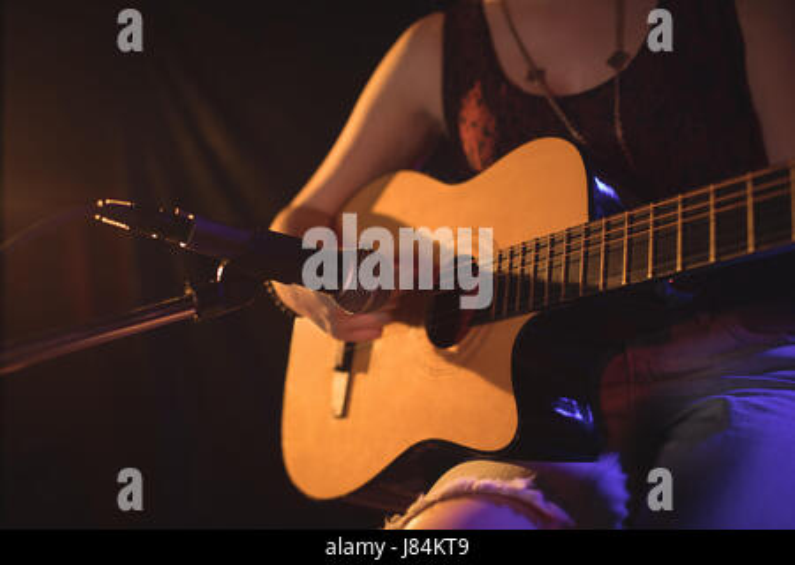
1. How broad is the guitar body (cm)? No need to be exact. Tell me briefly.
Somewhere near 39 cm.
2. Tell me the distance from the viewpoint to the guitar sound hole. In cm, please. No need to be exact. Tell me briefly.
92 cm from the camera.
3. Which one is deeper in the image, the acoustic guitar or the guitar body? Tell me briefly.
The guitar body sits farther back.
